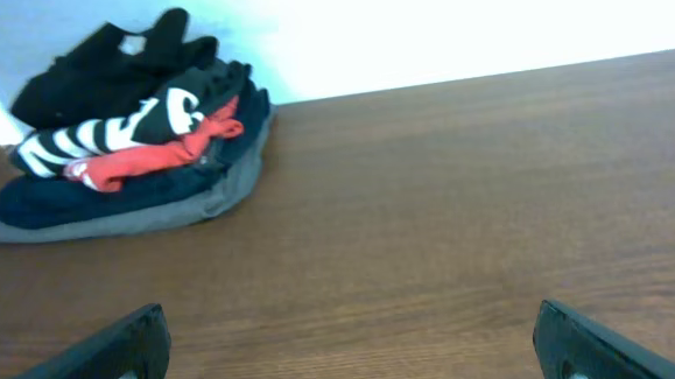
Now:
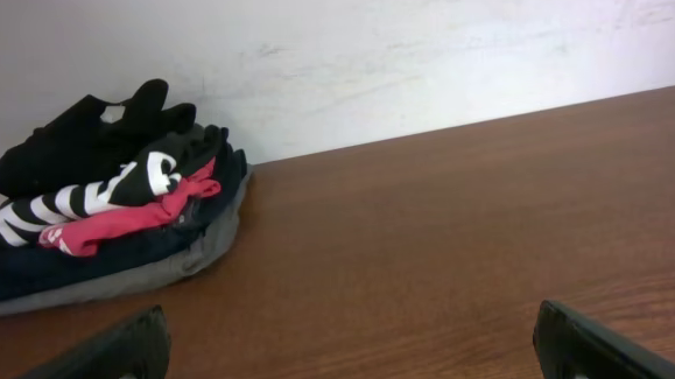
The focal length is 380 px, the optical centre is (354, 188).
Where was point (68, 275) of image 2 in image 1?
[94, 209]
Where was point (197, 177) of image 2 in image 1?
[219, 117]
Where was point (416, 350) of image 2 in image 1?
[436, 308]
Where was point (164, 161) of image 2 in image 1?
[186, 98]
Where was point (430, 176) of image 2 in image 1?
[462, 128]
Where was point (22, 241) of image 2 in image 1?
[49, 173]
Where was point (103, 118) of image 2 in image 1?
[122, 49]
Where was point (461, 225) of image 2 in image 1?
[491, 183]
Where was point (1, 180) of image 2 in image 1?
[26, 110]
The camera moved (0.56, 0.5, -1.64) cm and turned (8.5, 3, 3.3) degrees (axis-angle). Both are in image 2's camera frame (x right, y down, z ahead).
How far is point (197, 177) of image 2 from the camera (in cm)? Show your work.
Match in image 1: (219, 117)
Lens distortion: small
Without the rotation = (219, 117) rotated by (-8.5, -3, -3.3) degrees = (196, 182)
Disparity in y = 182 - 177 = 5 px, too small to triangulate
Estimated depth ~ 45.9 cm
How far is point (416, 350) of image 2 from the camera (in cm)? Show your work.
Match in image 1: (436, 308)
Lens distortion: small
Without the rotation = (436, 308) rotated by (-8.5, -3, -3.3) degrees = (428, 367)
Disparity in y = 367 - 350 = 17 px
Pixels from centre = 367 - 188 = 179 px
Depth = (focal length * move down - pixels from centre * move ahead) / disparity = (380 * 0.5 - 179 * (-1.64)) / 17 = (190 - (-293.56)) / 17 = 483.56 / 17 = 28.4 cm
